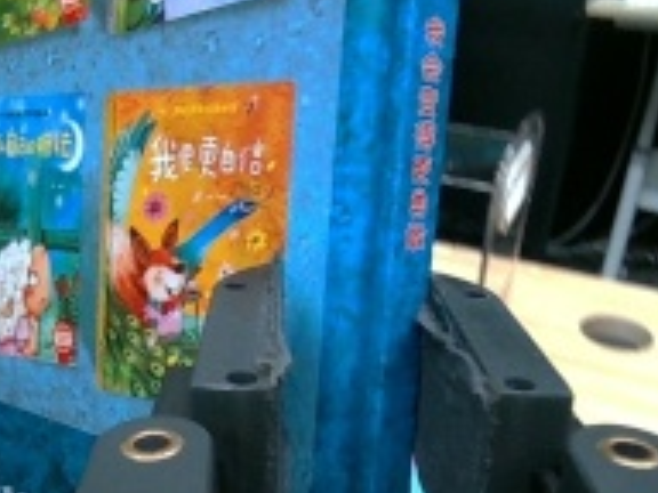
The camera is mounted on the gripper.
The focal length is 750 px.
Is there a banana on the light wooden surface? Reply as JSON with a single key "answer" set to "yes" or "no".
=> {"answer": "no"}
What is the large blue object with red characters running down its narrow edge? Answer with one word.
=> Book
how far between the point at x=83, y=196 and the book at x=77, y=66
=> about 23 millimetres
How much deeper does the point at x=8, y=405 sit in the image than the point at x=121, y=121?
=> about 33 millimetres
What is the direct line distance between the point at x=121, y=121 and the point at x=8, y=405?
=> about 73 millimetres
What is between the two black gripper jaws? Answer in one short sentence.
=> The spine edge of a blue book is between the jaws.
